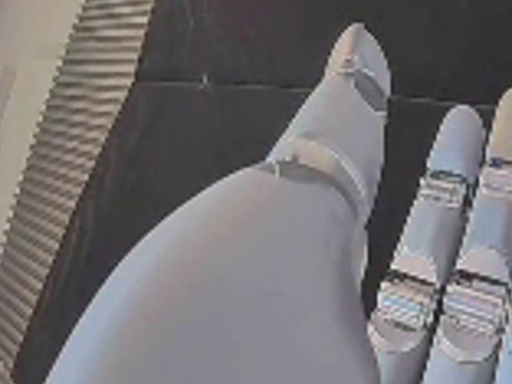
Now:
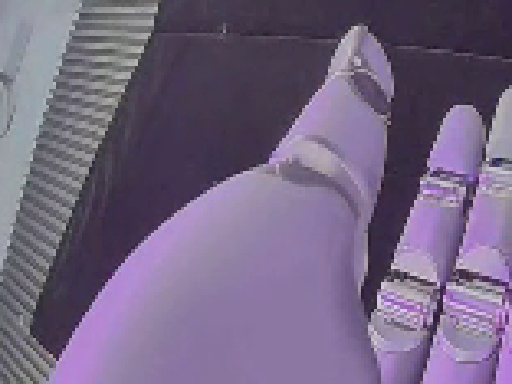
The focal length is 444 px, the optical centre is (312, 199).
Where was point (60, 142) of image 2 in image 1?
[43, 188]
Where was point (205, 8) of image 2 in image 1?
[184, 57]
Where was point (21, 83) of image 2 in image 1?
[5, 127]
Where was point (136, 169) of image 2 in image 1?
[117, 216]
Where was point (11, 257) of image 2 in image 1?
out of view
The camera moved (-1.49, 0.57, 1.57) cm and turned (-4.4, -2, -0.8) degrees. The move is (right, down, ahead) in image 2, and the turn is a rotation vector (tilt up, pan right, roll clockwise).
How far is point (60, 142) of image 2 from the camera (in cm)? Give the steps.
Same point in image 1: (43, 188)
Lens distortion: too large to triangulate
Estimated depth ≈ 122.9 cm
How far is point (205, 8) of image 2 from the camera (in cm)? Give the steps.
Same point in image 1: (184, 57)
Lens distortion: too large to triangulate
Estimated depth ≈ 103.3 cm
